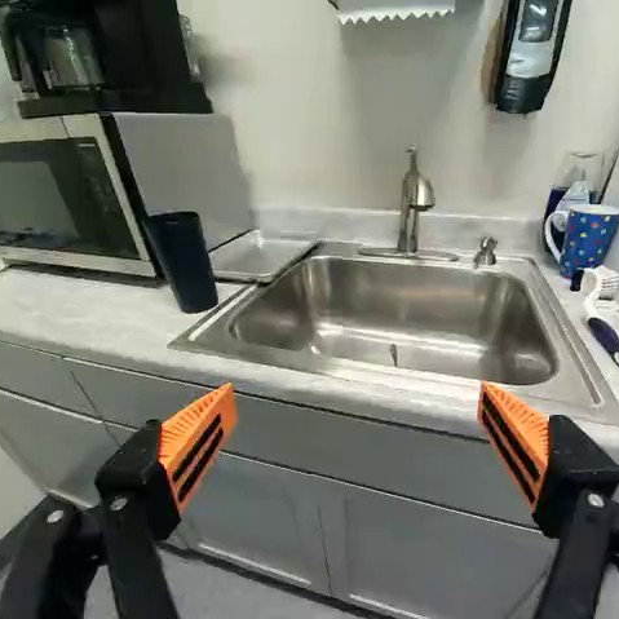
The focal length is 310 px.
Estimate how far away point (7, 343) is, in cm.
55.6
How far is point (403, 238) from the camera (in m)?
0.807
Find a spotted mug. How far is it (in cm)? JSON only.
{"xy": [591, 237], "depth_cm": 60.3}
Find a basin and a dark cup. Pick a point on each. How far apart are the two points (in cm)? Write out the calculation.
Basin: at (375, 303), depth ≈ 84.3 cm
Dark cup: at (184, 266), depth ≈ 52.3 cm
Offset across the image ≈ 34.8 cm
Depth offset = 84.3 - 52.3 = 32.0 cm
Distance = √(offset across the image² + depth offset²) = √(34.8² + 32.0²) = 47.3 cm
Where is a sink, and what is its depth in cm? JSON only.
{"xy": [384, 376], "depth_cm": 41.3}
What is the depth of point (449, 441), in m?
0.385
